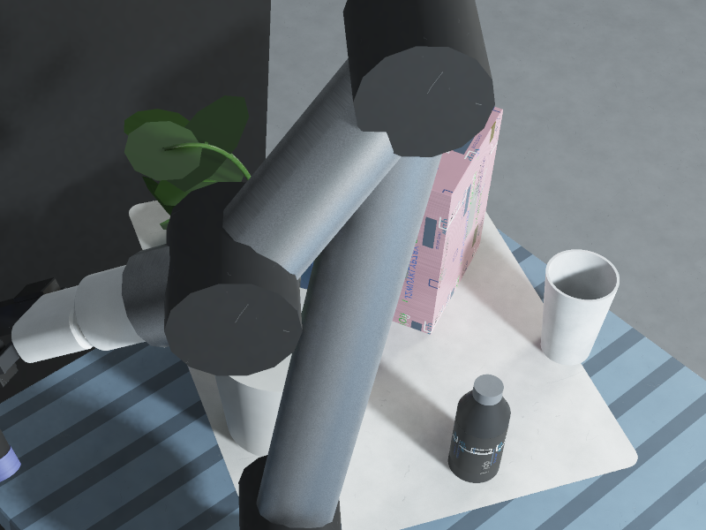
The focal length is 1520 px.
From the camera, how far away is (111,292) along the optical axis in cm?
108.0

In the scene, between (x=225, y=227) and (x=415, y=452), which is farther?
(x=415, y=452)

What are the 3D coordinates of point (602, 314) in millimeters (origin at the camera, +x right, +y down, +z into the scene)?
(270, 54, 1650)

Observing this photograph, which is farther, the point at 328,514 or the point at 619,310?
the point at 619,310

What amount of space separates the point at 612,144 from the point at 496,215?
359 mm

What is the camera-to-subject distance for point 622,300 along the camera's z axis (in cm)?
288.2

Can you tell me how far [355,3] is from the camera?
3.370 feet

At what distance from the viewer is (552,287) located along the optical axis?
1.632 meters

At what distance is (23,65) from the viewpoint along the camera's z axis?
177.3 cm

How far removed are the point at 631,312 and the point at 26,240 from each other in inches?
51.91

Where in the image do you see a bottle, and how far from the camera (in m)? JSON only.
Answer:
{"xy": [479, 431], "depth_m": 1.522}

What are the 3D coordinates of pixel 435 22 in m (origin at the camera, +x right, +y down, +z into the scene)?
(0.053, -0.156, 0.977)

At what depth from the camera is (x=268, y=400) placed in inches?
58.75

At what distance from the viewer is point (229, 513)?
1532mm

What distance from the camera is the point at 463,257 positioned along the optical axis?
1761 millimetres

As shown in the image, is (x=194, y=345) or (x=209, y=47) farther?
(x=209, y=47)

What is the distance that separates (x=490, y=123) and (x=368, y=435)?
36.6 centimetres

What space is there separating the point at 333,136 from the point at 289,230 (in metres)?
0.070
